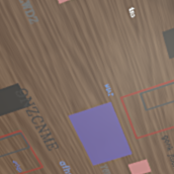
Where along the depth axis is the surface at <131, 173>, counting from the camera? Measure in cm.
26.7
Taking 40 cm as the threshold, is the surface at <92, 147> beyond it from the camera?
No.
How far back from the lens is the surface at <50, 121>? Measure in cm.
24.4
